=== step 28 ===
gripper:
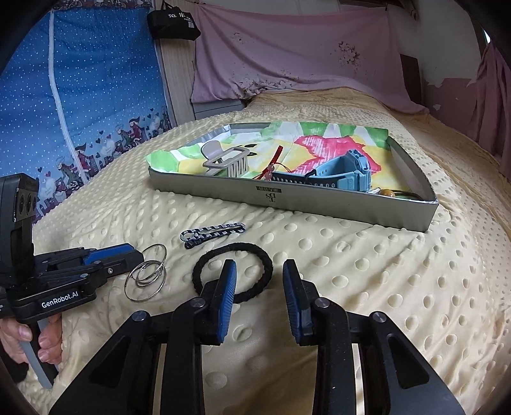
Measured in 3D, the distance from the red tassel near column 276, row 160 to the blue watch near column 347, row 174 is 3 inches.
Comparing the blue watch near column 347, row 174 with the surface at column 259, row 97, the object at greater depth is the surface at column 259, row 97.
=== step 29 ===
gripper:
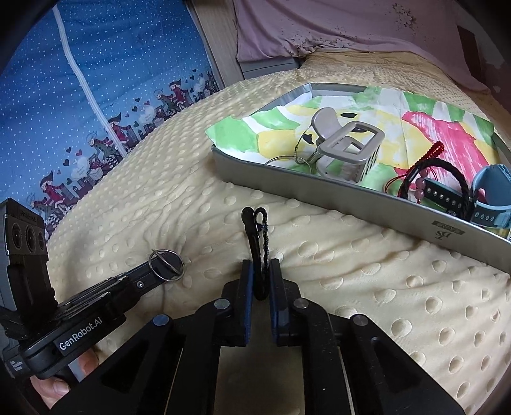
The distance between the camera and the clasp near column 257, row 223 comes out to 5 inches.
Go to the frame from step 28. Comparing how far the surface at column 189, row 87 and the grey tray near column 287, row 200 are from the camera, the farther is the surface at column 189, row 87.
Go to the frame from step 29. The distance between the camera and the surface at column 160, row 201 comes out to 7 inches.
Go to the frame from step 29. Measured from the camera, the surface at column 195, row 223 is 6 inches away.
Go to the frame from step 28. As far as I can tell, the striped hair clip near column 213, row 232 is 7 inches from the camera.
